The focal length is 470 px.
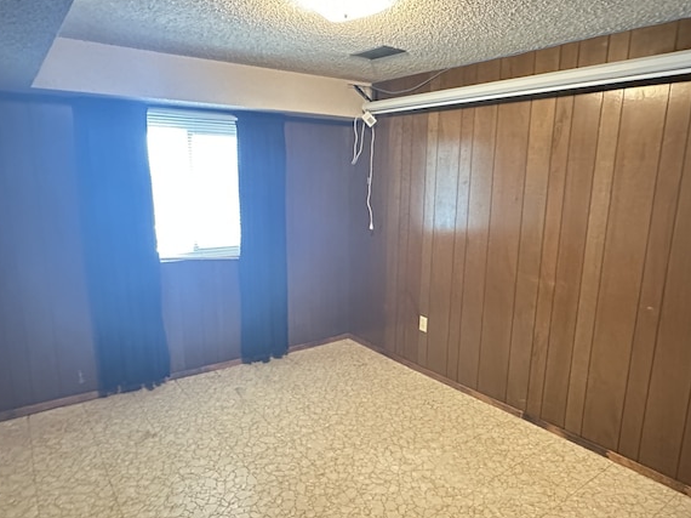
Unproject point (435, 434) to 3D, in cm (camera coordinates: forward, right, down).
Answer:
(271, 53, 103)

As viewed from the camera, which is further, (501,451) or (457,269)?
(457,269)

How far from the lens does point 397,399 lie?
3139 millimetres

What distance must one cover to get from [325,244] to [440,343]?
4.34 ft

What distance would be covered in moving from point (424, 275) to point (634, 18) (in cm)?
199

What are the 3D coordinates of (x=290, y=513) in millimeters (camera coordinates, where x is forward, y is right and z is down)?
(2078, -246, 1139)

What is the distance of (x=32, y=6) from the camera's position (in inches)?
51.2

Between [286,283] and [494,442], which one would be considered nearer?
[494,442]

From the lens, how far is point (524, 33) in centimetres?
229

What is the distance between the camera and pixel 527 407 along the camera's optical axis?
9.54ft

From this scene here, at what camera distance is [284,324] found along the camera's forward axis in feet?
12.7

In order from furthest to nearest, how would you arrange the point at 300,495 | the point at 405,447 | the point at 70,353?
the point at 70,353
the point at 405,447
the point at 300,495

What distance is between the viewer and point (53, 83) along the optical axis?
257 cm

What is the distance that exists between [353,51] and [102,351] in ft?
8.22

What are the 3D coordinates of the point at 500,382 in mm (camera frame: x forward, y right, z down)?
(3051, 1021, 816)

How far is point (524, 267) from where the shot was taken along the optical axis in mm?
2836

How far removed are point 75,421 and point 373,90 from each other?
10.2 ft

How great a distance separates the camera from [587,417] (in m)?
2.60

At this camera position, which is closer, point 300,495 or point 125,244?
point 300,495

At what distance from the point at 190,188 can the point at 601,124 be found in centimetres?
267

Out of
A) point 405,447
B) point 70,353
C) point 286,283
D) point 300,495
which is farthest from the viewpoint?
point 286,283

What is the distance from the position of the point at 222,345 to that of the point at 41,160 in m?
1.76

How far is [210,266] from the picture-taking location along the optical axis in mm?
3573
